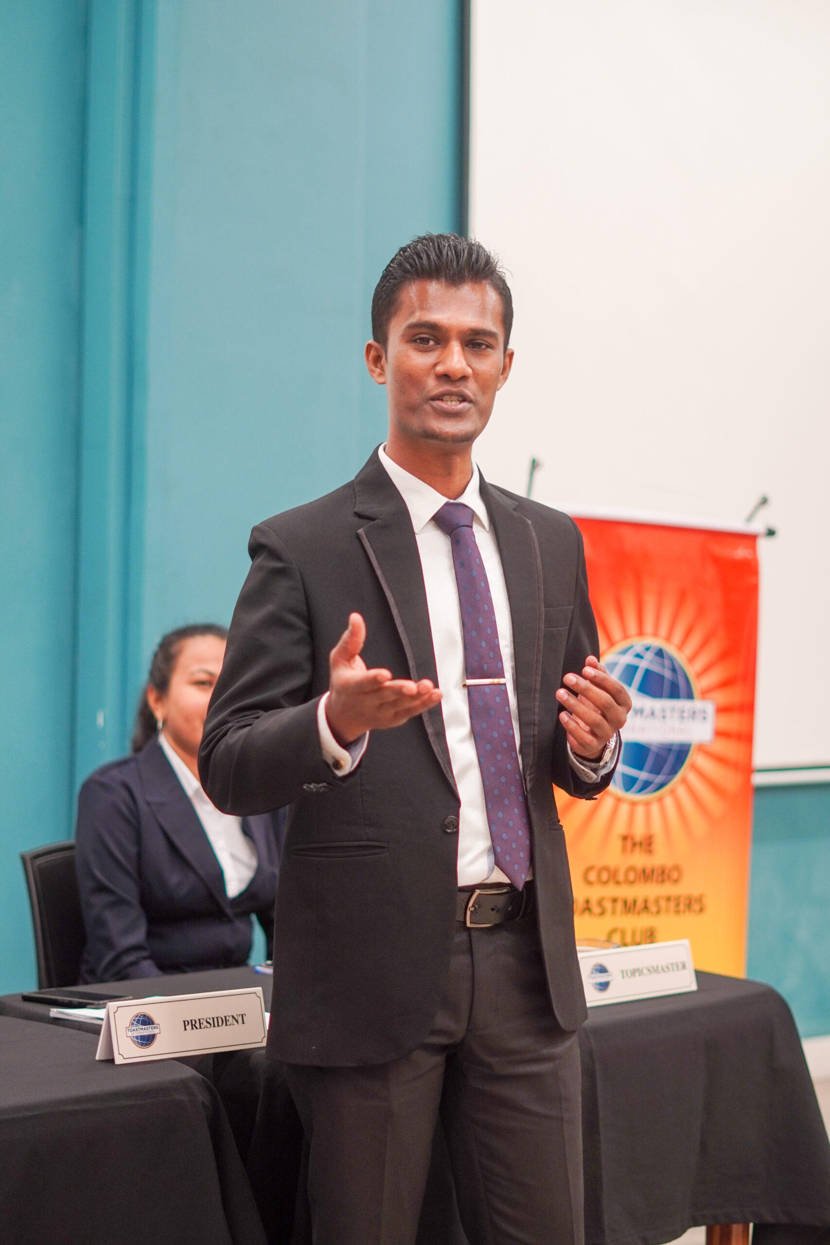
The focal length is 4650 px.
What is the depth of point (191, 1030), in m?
5.084
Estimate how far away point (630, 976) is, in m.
5.438
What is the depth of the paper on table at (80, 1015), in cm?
527.5
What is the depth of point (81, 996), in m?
5.360
